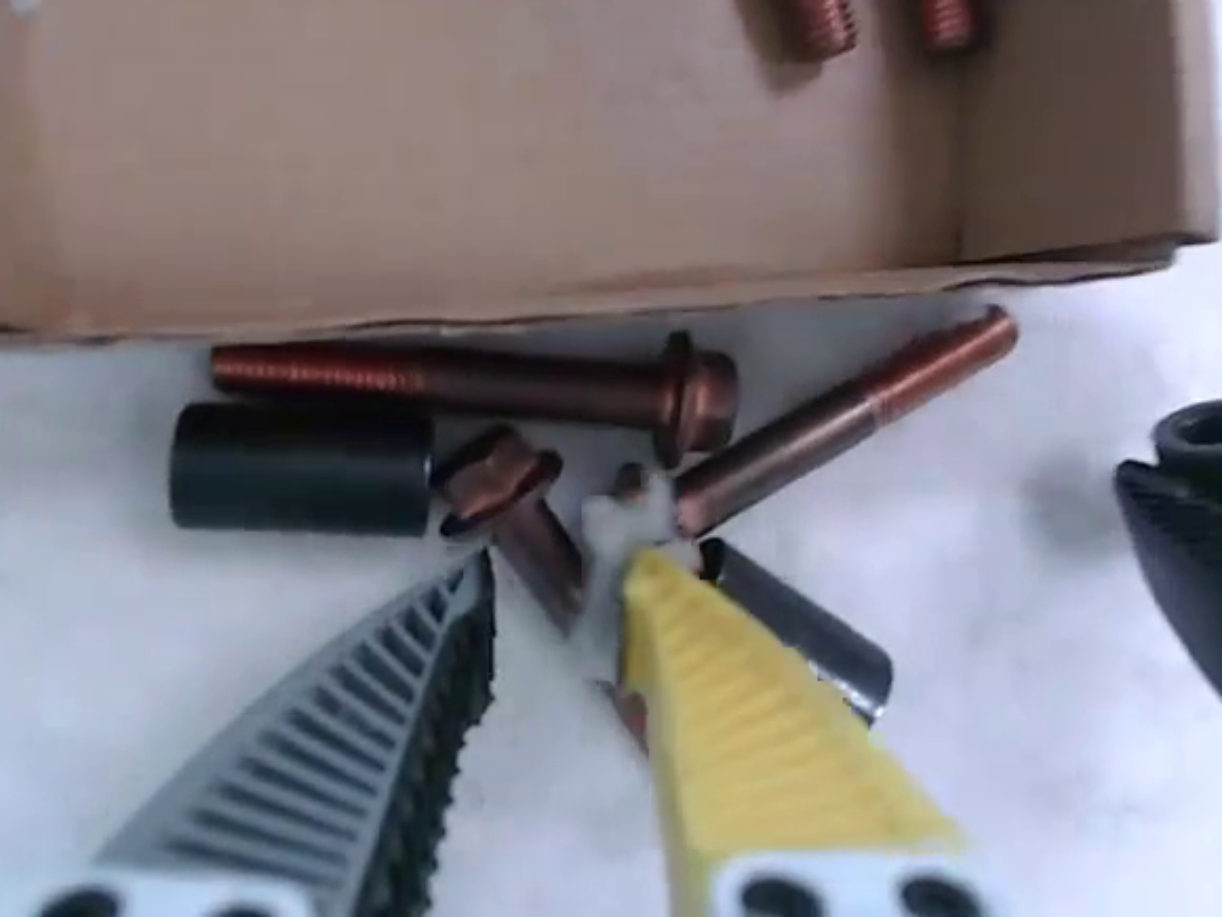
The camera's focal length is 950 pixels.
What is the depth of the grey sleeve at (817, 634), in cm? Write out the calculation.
Real size ≈ 3.8 cm
Edges: (707, 540), (887, 695)
Size in the image = √((887 − 707)² + (695 − 540)²) = 238 px
Depth = focal length × real size / size in the image = 950 × 3.8 / 238 = 15.2 cm
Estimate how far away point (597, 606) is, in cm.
14.8
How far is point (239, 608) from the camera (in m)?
0.155
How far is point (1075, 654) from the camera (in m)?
0.182
